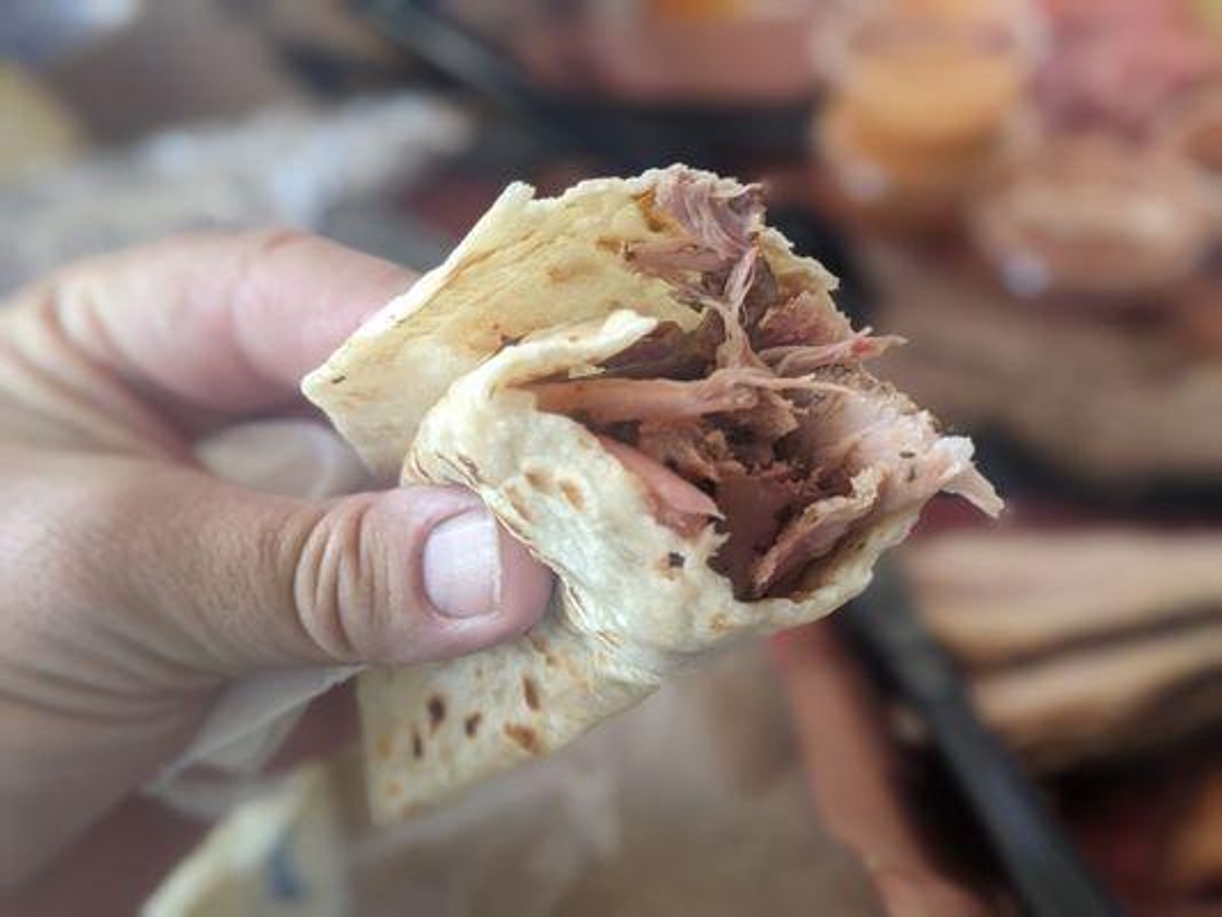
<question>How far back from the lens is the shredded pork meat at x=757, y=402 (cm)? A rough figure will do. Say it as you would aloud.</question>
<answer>twenty-seven centimetres</answer>
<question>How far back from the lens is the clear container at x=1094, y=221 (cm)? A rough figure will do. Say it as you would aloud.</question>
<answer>sixty centimetres</answer>
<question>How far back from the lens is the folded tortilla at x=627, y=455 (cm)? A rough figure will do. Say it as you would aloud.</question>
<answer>twenty-seven centimetres</answer>
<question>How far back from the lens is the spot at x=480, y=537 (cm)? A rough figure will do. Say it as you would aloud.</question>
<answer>twenty-nine centimetres</answer>
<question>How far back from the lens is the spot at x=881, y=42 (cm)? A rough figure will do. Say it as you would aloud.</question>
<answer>sixty-four centimetres</answer>
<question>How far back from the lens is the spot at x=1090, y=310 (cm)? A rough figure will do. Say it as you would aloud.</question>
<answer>fifty-eight centimetres</answer>
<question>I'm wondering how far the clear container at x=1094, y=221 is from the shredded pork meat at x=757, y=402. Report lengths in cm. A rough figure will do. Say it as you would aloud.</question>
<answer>thirty-six centimetres</answer>
